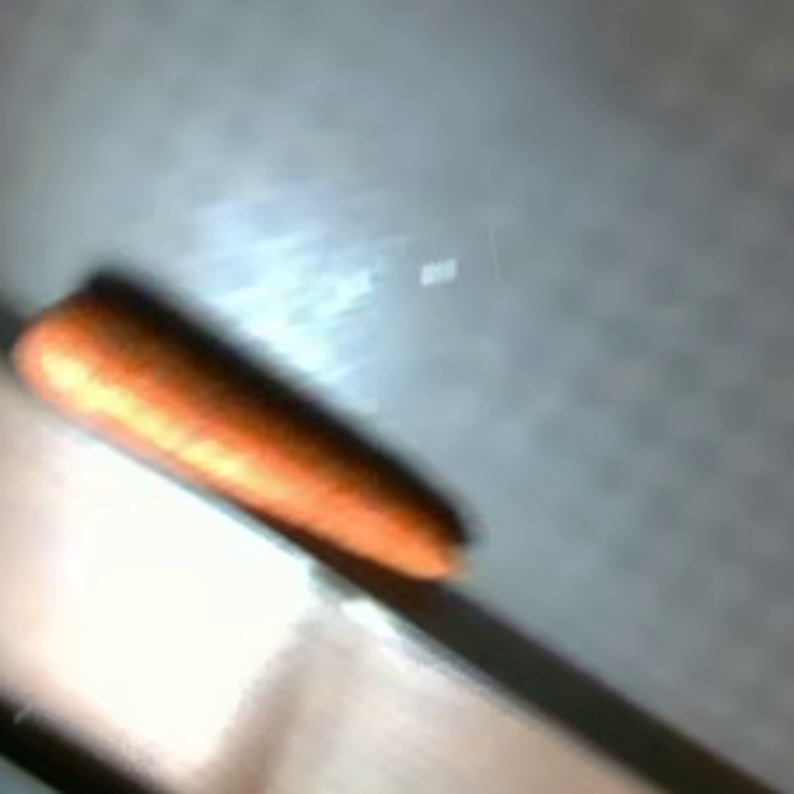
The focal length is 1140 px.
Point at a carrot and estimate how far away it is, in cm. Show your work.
Position in the image: (110, 355)
Endpoints: (40, 317), (457, 567)
Size in pixels = sqrt((457 - 40)**2 + (567 - 317)**2) = 486 px
Actual size ~ 13.5 cm
Distance = focal length * actual size / size in pixels = 1140 * 13.5 / 486 = 31.7 cm
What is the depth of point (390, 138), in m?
0.300
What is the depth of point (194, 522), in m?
0.347
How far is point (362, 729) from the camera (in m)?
0.354
